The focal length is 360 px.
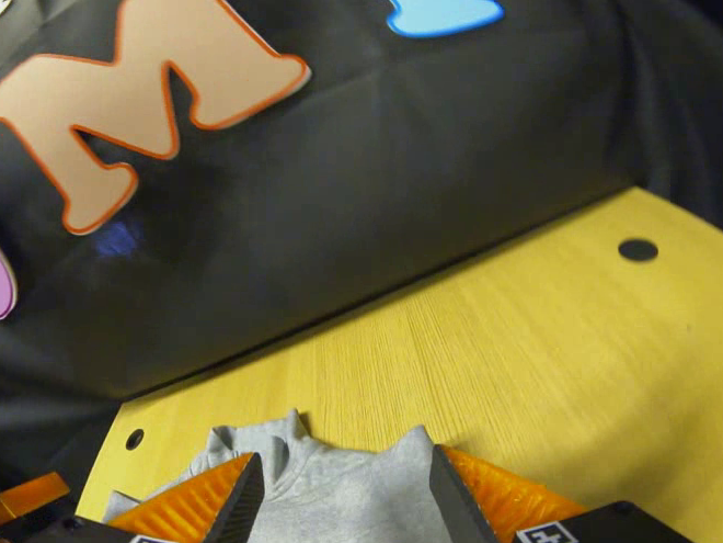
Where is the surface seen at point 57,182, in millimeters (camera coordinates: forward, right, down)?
(298, -364, -140)

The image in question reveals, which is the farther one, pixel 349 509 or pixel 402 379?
pixel 402 379

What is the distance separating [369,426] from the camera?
34.2cm

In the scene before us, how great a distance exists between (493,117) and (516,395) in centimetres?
33.0

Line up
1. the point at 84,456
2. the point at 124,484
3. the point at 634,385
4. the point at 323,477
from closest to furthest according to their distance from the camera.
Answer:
the point at 634,385, the point at 323,477, the point at 124,484, the point at 84,456

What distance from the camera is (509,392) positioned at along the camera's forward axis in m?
0.304

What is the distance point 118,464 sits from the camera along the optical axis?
427 mm

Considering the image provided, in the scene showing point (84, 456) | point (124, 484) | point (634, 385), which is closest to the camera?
point (634, 385)

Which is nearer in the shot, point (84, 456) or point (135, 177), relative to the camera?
point (135, 177)

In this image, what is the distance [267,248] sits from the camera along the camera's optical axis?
401 mm

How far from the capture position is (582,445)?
21.9cm

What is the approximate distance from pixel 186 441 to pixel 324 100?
546 millimetres

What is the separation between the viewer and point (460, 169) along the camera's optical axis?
373mm

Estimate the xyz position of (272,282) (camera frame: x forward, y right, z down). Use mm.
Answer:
(425, -110, 14)

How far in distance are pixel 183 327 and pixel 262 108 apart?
341mm

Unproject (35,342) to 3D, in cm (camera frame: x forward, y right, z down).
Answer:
(38.1, -53.4, 11.2)

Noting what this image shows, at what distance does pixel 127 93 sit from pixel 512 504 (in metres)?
0.478

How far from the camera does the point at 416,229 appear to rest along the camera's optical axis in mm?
419

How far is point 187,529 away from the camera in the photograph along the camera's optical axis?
65 millimetres

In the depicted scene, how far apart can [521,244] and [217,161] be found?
0.433 m

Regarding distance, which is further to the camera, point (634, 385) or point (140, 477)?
point (140, 477)

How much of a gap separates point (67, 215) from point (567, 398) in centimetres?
60.2

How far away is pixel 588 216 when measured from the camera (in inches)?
18.86
